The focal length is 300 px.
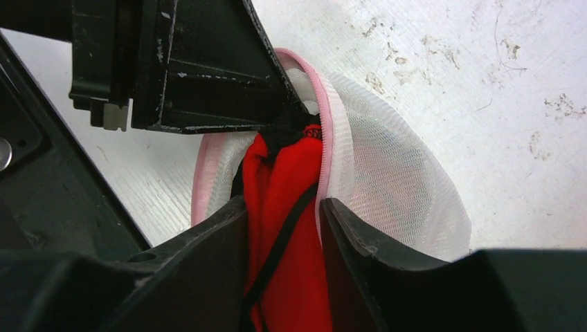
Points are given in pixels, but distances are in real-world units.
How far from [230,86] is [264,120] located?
2.5 centimetres

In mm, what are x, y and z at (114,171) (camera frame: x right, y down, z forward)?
(-141, 4, 238)

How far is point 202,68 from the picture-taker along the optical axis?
12.0 cm

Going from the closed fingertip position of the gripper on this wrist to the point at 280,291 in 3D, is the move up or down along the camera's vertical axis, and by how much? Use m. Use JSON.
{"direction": "down", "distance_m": 0.035}

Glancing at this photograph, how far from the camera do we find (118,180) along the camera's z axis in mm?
237

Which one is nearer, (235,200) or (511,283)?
(511,283)

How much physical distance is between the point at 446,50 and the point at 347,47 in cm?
9.0

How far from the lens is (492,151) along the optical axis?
0.834ft

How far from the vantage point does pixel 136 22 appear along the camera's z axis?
0.315ft

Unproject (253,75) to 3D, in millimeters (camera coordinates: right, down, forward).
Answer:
(-17, -40, 134)

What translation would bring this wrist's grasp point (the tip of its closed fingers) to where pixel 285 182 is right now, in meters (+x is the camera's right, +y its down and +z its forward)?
(0.001, -0.011, -0.029)

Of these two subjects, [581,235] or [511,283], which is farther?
[581,235]

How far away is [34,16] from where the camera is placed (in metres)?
0.09

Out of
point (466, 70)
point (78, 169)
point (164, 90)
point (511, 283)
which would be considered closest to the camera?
point (511, 283)

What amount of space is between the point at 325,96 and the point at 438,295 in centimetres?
10.8

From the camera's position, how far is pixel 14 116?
23.4 centimetres

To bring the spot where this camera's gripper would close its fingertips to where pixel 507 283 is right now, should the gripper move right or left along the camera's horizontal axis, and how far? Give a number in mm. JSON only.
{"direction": "right", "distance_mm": 26}

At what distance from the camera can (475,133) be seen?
0.26 m

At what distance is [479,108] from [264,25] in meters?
0.20

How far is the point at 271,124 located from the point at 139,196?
14.6 cm

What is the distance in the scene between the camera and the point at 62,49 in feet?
0.83

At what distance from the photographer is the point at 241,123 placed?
14.0cm

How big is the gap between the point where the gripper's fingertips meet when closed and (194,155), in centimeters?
12.3

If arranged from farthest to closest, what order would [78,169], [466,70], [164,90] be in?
[466,70] → [78,169] → [164,90]

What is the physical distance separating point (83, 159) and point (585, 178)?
0.42 meters

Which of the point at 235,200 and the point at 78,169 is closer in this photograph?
the point at 235,200

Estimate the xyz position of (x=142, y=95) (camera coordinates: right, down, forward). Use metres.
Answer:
(-0.052, -0.025, 0.105)
